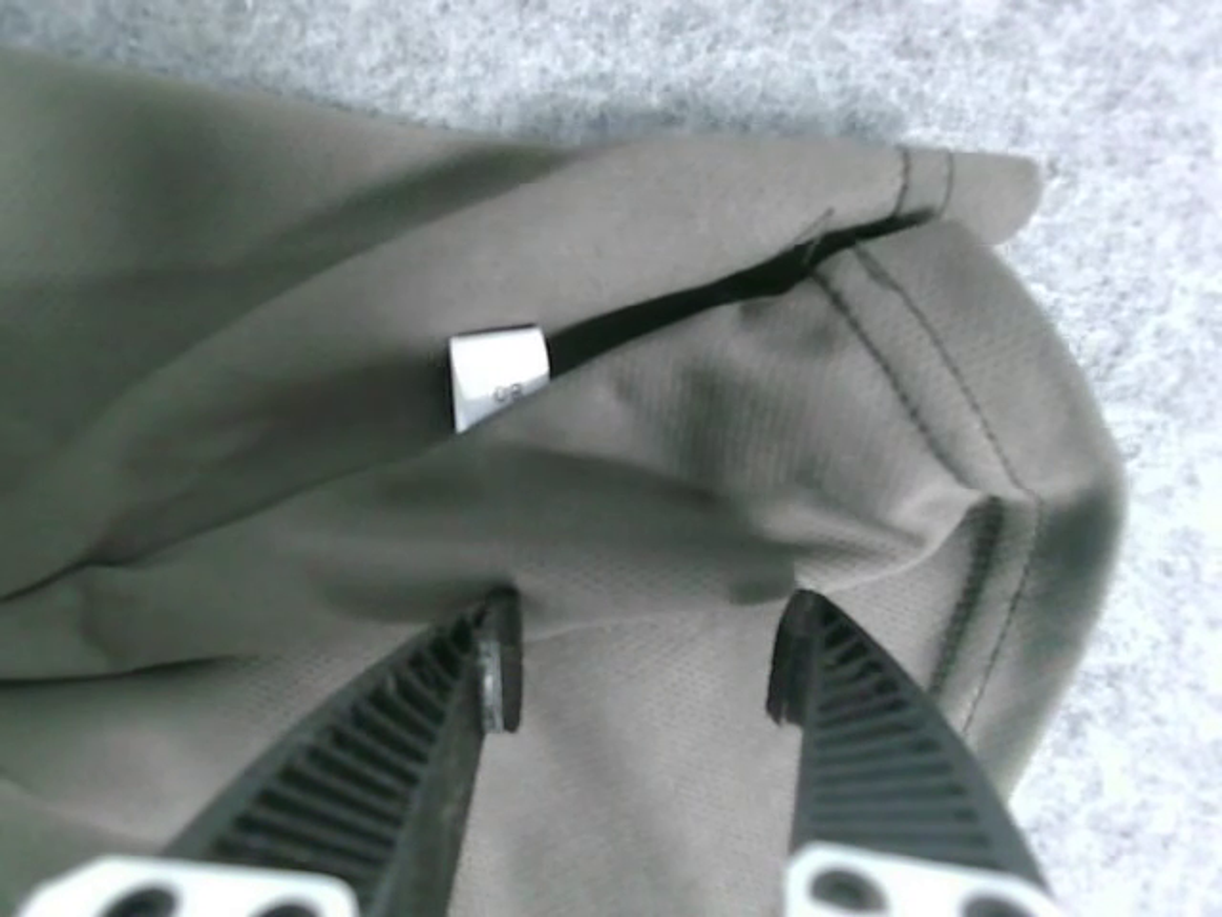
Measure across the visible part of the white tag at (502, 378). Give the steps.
True span ≈ 1.5 cm
Endpoints: (451, 383), (548, 374)
Apparent span = √((548 − 451)² + (383 − 374)²) = 97 px
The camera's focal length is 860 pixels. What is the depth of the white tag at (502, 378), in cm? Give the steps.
Depth = focal length × true span ÷ apparent span = 860 × 1.5 ÷ 97 = 13.3 cm
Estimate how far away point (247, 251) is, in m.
0.14
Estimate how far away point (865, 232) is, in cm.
13.1
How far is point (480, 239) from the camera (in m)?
0.13
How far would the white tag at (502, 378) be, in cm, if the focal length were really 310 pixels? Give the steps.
Depth = focal length × true span ÷ apparent span = 310 × 1.5 ÷ 97 = 4.8 cm
